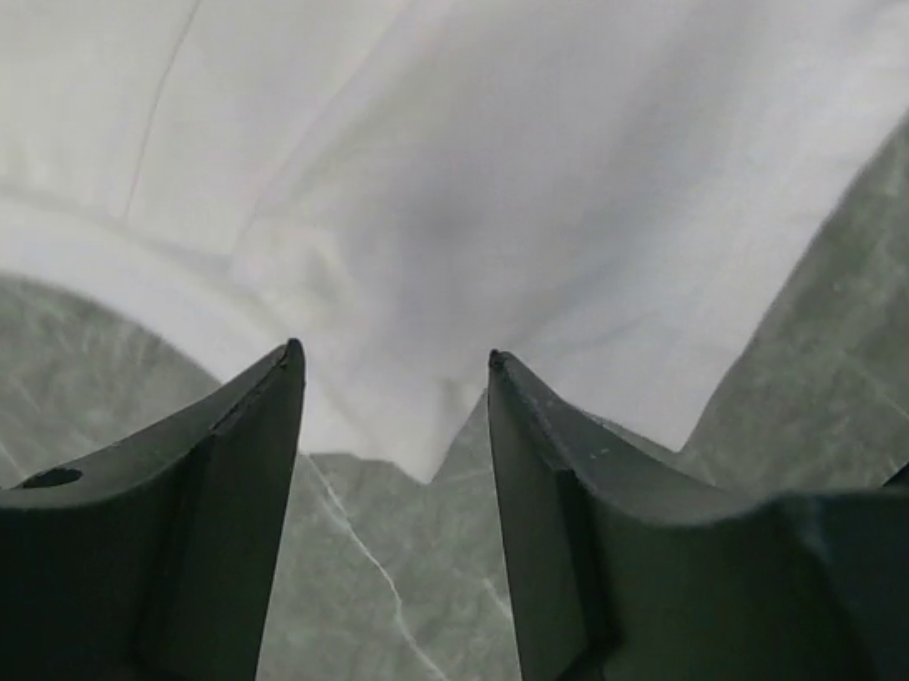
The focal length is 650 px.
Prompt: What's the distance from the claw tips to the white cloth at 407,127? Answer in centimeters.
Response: ~10.7 cm

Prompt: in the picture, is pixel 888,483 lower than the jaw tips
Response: yes

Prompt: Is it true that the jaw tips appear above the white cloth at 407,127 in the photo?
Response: no

